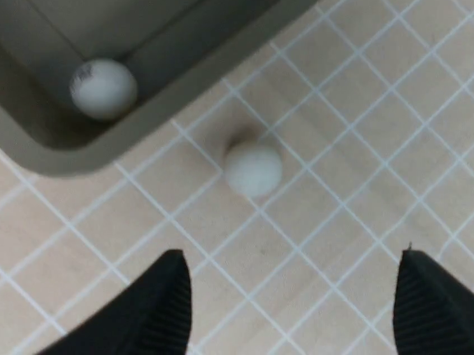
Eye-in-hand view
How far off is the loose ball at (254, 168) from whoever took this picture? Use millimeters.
Roughly 323 millimeters.
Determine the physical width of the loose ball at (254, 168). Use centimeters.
Roughly 3.8 centimeters.
